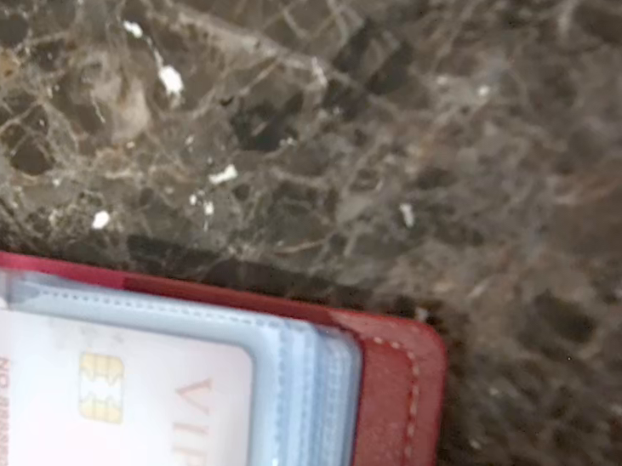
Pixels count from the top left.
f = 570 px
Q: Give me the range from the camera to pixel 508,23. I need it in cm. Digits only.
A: 8.5
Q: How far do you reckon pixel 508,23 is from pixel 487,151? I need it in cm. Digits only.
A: 1.6
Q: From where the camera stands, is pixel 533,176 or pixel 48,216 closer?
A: pixel 533,176
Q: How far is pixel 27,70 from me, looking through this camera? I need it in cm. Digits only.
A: 11.7
